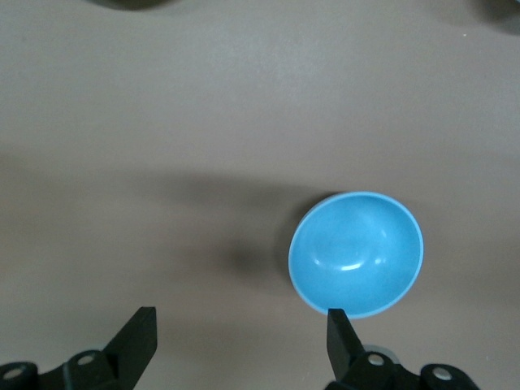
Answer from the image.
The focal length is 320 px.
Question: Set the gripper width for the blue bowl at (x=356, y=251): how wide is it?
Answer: The blue bowl at (x=356, y=251): about 13.3 cm.

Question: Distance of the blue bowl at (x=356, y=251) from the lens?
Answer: Somewhere near 35.9 cm.

